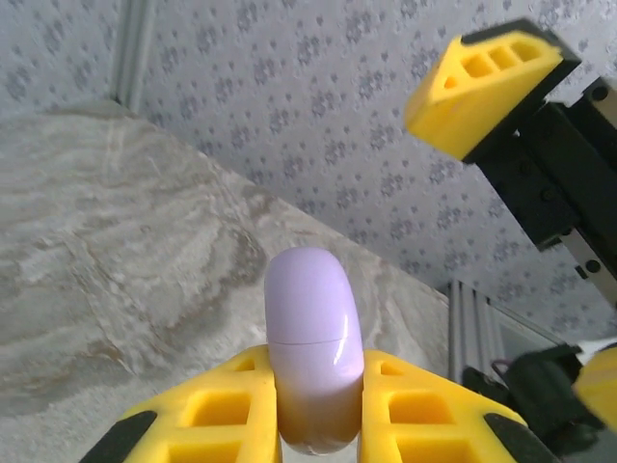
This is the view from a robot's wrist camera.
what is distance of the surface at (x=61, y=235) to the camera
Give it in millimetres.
Relative to the camera, the surface at (x=61, y=235) sits at a depth of 414 millimetres.
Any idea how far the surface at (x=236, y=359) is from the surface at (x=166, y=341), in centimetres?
The estimated distance from the surface at (x=166, y=341) to the surface at (x=236, y=359) is 32.9 centimetres.
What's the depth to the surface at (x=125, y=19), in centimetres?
The surface at (x=125, y=19) sits 64.7 centimetres from the camera.
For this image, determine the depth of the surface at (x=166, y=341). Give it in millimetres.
In camera coordinates, the surface at (x=166, y=341) has a depth of 373 millimetres.
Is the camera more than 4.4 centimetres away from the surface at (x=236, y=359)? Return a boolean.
true
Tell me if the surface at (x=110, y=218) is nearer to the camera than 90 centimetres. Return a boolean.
true
